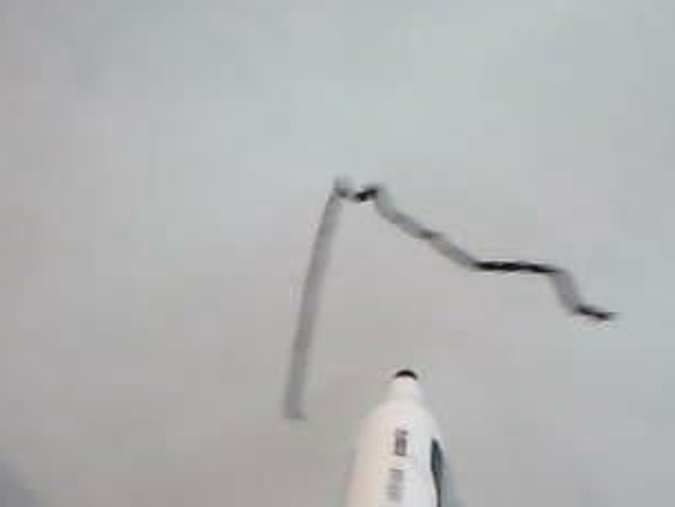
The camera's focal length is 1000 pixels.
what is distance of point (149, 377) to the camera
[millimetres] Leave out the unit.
314

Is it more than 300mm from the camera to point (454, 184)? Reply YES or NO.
NO

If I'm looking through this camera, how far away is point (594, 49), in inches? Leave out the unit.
7.0

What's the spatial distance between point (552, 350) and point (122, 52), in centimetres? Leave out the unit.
15.0

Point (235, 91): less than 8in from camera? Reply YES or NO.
NO

